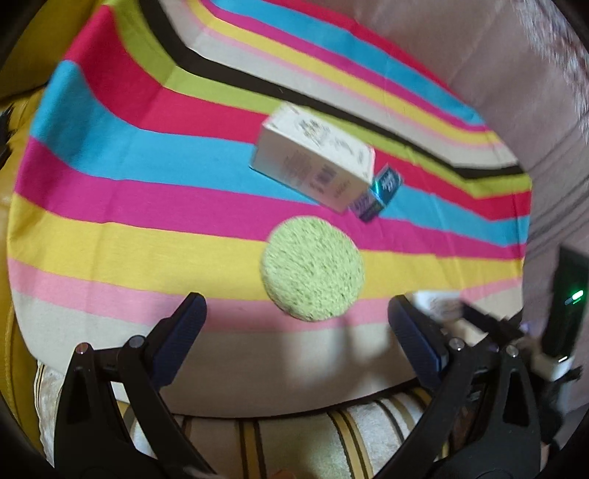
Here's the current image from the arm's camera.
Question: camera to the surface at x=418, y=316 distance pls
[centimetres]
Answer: 9 centimetres

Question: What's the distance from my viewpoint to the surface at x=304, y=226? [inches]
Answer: 7 inches

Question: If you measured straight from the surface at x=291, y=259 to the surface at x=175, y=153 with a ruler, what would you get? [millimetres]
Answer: 139 millimetres

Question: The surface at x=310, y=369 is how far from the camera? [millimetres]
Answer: 135 millimetres

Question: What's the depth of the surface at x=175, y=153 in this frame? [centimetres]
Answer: 17 centimetres

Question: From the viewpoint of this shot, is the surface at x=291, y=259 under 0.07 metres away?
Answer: no

